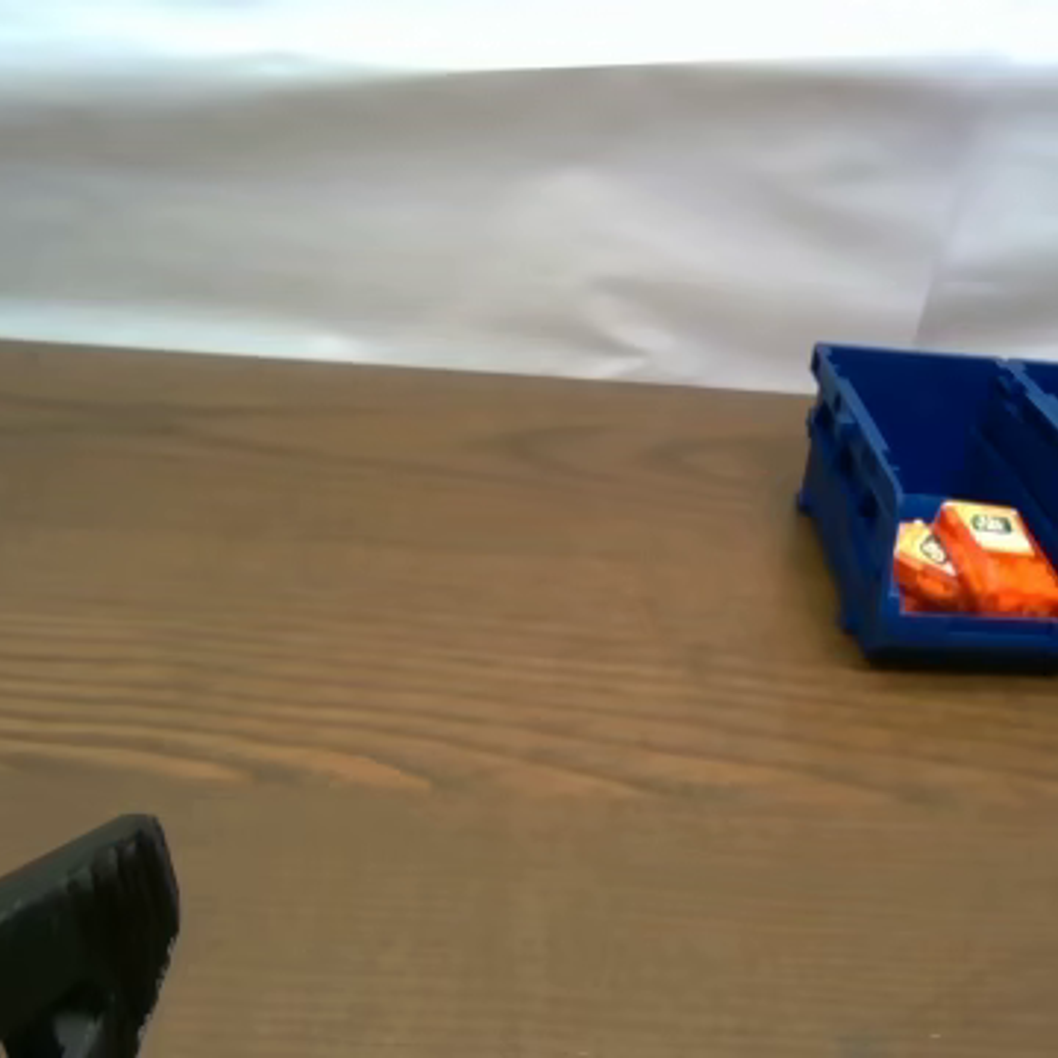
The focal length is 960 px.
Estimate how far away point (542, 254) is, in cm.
55.6
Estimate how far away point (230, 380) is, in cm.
57.0
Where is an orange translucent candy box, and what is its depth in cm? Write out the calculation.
Location: (1009, 583)
Edges: (961, 500), (1031, 616)
Span in the image = √((1031 - 961)² + (616 - 500)²) = 135 px
True span ≈ 5.7 cm
Depth = focal length · true span / span in the image = 960 · 5.7 / 135 = 40.5 cm
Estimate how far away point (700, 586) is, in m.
0.432
